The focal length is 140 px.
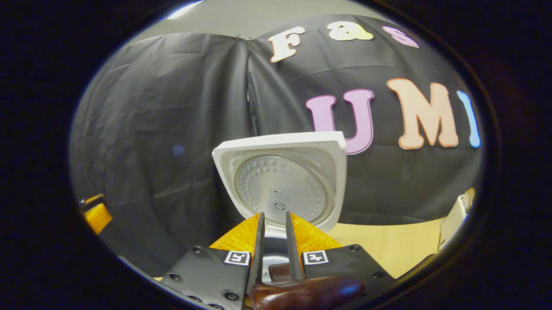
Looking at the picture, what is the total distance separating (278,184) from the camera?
24.0cm

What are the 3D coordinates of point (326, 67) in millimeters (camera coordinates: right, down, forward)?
(232, -476, 483)

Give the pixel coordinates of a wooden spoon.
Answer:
[301,290]

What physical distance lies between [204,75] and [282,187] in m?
0.78

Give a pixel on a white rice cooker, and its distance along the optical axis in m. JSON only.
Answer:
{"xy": [282, 181], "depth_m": 0.231}

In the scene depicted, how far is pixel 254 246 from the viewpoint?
0.261 feet

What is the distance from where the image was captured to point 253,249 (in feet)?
0.24

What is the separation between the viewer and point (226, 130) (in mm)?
720

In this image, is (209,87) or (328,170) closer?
(328,170)

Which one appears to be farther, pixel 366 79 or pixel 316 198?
pixel 366 79

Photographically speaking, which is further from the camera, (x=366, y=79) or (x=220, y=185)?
(x=220, y=185)

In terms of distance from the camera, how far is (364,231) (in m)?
0.40

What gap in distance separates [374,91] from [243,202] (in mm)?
643

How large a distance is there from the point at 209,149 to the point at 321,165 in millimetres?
663

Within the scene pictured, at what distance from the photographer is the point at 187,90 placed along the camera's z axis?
0.53 metres

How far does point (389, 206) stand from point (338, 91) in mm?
623

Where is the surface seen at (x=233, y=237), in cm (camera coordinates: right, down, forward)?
(-3.4, 7.1, 9.0)

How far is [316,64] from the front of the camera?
0.50 metres

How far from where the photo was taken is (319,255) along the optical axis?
60mm
